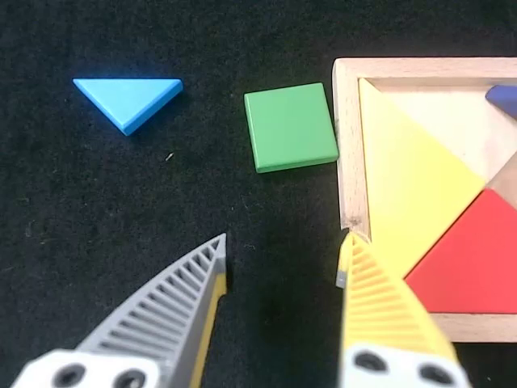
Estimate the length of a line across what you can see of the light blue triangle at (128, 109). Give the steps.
True size ≈ 2.5 cm
Edge pixels: (128, 78), (128, 135)
Apparent size = 135 − 78 = 57 px
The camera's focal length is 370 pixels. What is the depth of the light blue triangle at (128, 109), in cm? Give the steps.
Depth = focal length × true size ÷ apparent size = 370 × 2.5 ÷ 57 = 16.2 cm
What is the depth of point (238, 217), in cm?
15.5
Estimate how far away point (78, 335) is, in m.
0.14
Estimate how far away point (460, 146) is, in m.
0.16
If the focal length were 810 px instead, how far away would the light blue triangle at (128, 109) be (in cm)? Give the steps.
Depth = focal length × true size ÷ apparent size = 810 × 2.5 ÷ 57 = 35.5 cm
